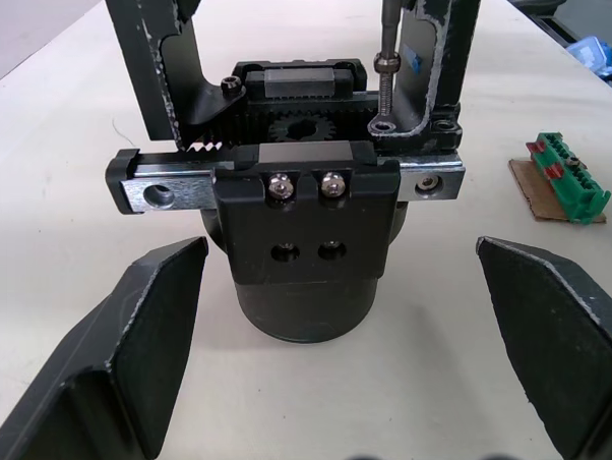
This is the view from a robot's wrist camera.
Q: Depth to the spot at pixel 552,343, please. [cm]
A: about 7.1 centimeters
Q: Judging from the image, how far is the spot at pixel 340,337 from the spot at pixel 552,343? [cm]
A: about 6.2 centimeters
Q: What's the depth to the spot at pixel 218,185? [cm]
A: about 7.6 centimeters
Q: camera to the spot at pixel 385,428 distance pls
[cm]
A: about 10.2 centimeters
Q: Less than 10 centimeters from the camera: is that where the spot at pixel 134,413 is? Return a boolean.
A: true
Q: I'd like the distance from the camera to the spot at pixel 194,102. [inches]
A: about 3.6 inches
